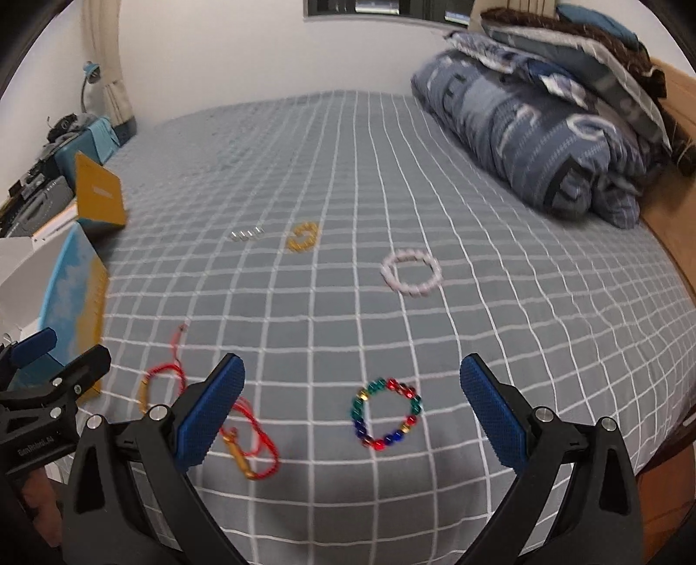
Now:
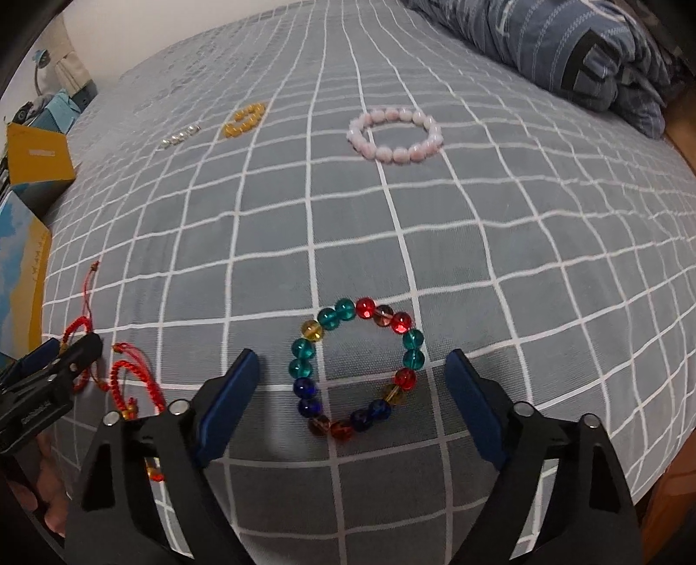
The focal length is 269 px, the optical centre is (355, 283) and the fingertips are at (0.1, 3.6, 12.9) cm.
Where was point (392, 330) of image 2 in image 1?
[405, 396]
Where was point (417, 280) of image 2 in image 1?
[420, 369]
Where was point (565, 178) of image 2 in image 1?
[523, 299]
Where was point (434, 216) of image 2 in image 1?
[432, 332]
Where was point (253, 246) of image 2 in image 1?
[324, 342]
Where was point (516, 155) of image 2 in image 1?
[490, 287]
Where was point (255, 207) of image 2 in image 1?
[323, 316]
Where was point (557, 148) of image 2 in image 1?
[523, 274]
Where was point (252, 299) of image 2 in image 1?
[326, 374]
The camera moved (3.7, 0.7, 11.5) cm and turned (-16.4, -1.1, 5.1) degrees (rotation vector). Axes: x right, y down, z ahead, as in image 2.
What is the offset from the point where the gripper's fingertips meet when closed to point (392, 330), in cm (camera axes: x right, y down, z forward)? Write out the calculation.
Same point in image 1: (405, 396)
Lens distortion: too large to triangulate
Depth by eye: about 12.4 cm
Right of the camera = (x - centre x) * depth / focal length = (392 - 355) * 12.4 / 269 = 1.7 cm
Down from the camera = (y - centre y) * depth / focal length = (330 - 283) * 12.4 / 269 = 2.2 cm
Offset = (right, down, depth) - fingertips = (1.7, 2.2, 12.4) - (0.1, 3.6, 12.9) = (1.6, -1.4, -0.5) cm
Between the fingers? maybe
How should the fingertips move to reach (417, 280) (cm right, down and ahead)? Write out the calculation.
Same point in image 1: (420, 369)
Lens distortion: small
Corrected for the turn = (420, 369) rotated by (16.4, 1.1, -5.1) degrees = (426, 284)
Shift in x = 426 - 417 = 9 px, too small to triangulate
Depth by eye: about 13.4 cm
Right of the camera = (x - centre x) * depth / focal length = (417 - 355) * 13.4 / 269 = 3.1 cm
Down from the camera = (y - centre y) * depth / focal length = (280 - 283) * 13.4 / 269 = -0.1 cm
Offset = (right, down, depth) - fingertips = (3.1, -0.1, 13.4) - (0.1, 3.6, 12.9) = (3.0, -3.7, 0.5) cm
Between the fingers? no
